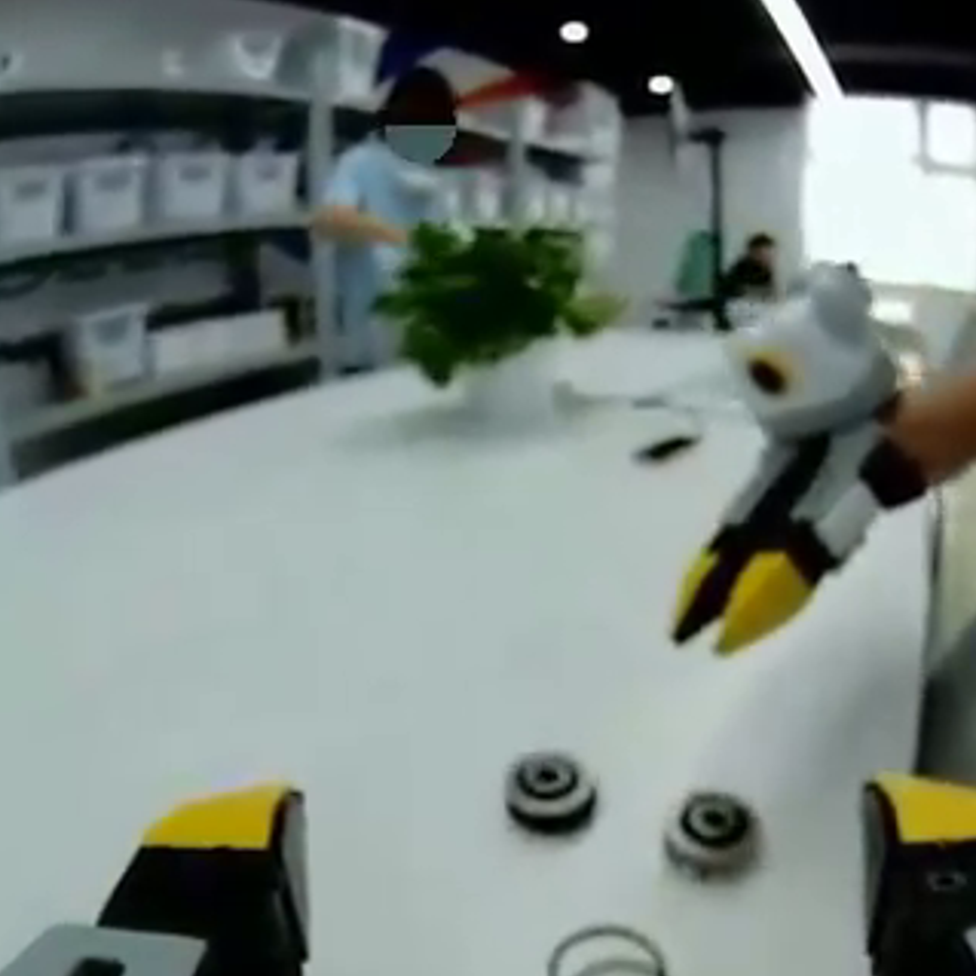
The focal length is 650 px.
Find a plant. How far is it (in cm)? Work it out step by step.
Position in the image: (488, 292)
Edge pixels: (393, 319), (578, 254)
Size in the image = √((578 - 393)² + (319 - 254)²) = 196 px
Physical size ≈ 28.4 cm
Depth = focal length × physical size / size in the image = 650 × 28.4 / 196 = 94.2 cm
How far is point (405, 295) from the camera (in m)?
0.878
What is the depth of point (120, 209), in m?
1.644
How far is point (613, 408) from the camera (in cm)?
105.9
